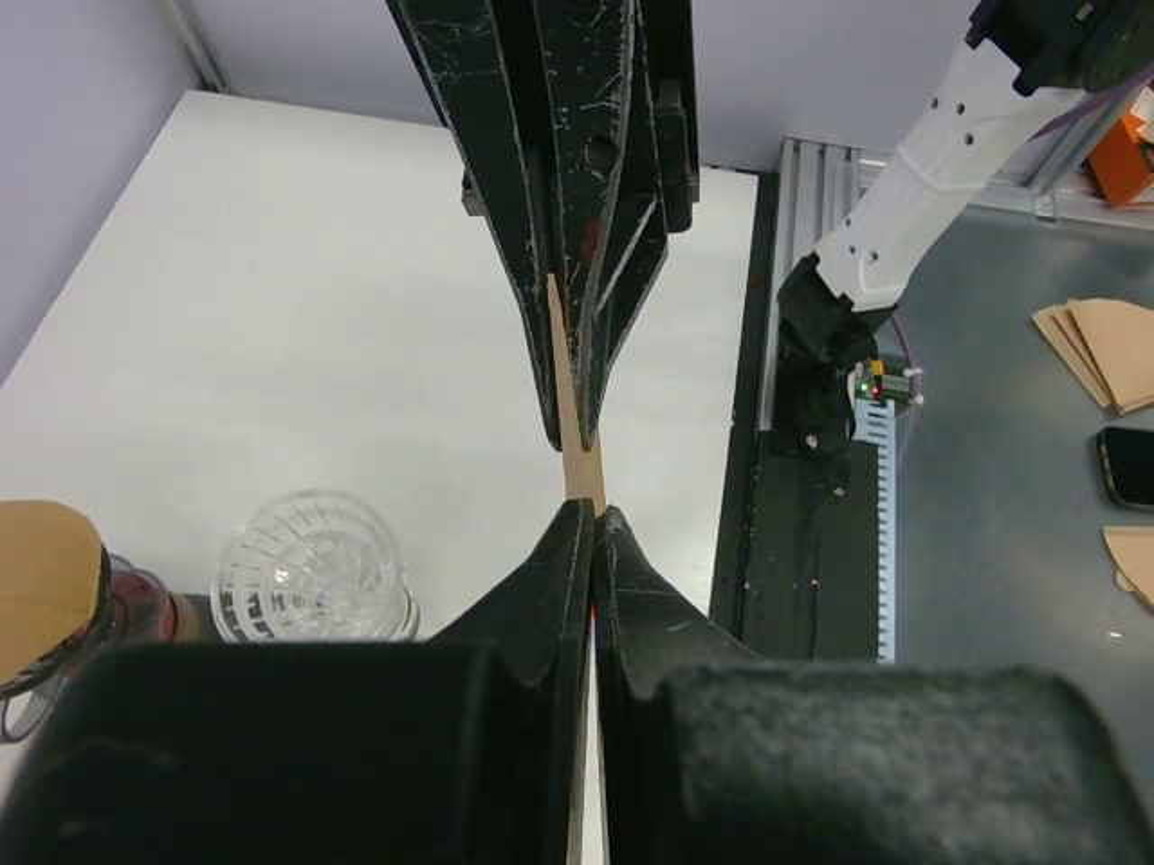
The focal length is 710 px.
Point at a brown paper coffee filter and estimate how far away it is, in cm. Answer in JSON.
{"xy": [49, 545], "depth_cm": 38.1}
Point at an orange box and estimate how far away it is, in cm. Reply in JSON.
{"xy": [1120, 157], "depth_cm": 76.8}
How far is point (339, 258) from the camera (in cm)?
75.9
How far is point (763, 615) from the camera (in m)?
0.597
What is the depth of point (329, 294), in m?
0.737
